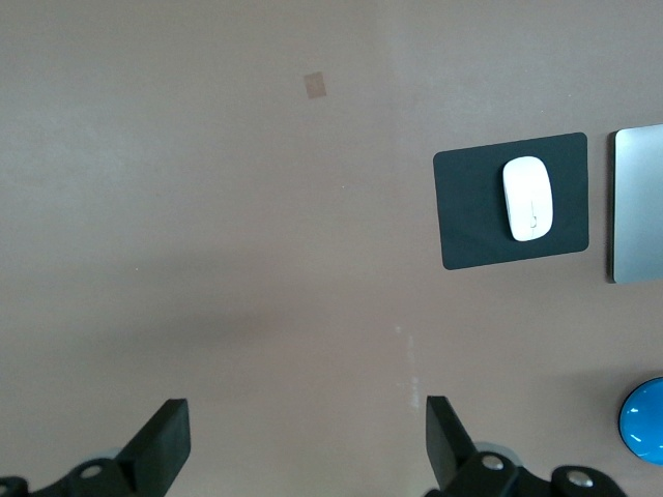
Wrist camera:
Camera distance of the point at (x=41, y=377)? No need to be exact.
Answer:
59 centimeters
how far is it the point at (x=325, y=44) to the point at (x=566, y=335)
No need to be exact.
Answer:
53 centimeters
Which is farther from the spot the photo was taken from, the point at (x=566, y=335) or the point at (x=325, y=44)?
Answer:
The point at (x=566, y=335)
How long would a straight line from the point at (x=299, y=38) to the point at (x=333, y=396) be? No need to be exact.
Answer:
49 centimeters
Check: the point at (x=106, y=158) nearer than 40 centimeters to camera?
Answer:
Nope
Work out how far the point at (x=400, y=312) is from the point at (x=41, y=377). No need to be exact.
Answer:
54 centimeters
